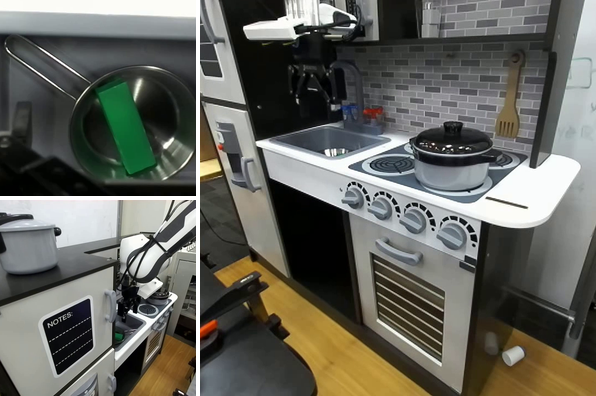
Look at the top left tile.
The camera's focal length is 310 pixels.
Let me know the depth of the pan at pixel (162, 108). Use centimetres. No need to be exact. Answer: Somewhere near 29 cm.
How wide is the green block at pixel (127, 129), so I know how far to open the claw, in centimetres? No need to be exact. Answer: 3 cm wide.
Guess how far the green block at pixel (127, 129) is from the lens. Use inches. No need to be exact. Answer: The camera is 11 in from the green block at pixel (127, 129).
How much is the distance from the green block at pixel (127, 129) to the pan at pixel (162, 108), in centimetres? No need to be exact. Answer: Somewhere around 4 cm.
